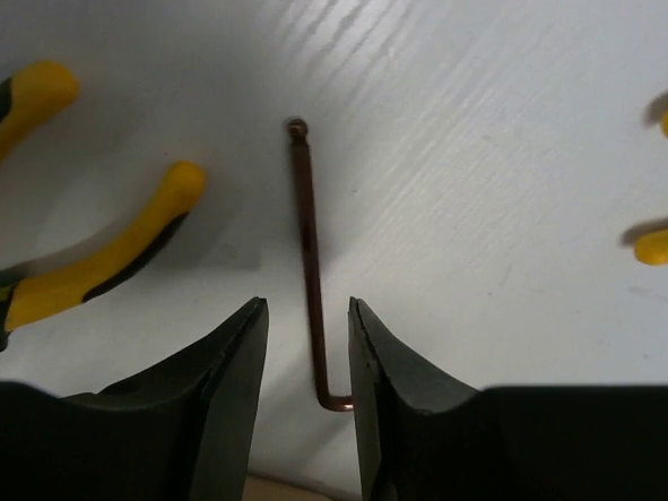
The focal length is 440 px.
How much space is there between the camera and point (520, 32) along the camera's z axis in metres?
0.13

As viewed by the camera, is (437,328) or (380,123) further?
(437,328)

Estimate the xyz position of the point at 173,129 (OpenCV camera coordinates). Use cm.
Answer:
(-4.6, -3.5, 12.6)

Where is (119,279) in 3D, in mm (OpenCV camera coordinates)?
(-69, 9, 139)

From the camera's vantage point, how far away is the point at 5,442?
0.03 meters

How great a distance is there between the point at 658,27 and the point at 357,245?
11.6cm

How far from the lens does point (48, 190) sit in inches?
5.07

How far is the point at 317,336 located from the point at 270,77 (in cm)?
10.3

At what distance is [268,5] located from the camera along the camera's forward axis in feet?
0.37

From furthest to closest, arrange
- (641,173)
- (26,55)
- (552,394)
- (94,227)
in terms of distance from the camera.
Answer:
(641,173) > (94,227) > (26,55) > (552,394)

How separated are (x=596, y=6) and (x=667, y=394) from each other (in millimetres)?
138

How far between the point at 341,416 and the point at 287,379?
0.141 feet

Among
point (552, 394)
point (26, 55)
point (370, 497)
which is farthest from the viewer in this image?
point (26, 55)

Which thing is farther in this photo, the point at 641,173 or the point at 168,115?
the point at 641,173

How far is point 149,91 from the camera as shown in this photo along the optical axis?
0.392ft

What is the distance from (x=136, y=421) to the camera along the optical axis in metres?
0.05

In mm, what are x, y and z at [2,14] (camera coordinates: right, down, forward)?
(-79, -56, 104)

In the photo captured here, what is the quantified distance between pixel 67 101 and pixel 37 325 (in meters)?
0.09

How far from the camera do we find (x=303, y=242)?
15.6cm

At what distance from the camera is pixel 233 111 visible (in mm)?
127

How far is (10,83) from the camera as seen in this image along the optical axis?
10.5 cm

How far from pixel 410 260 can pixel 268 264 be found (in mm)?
55
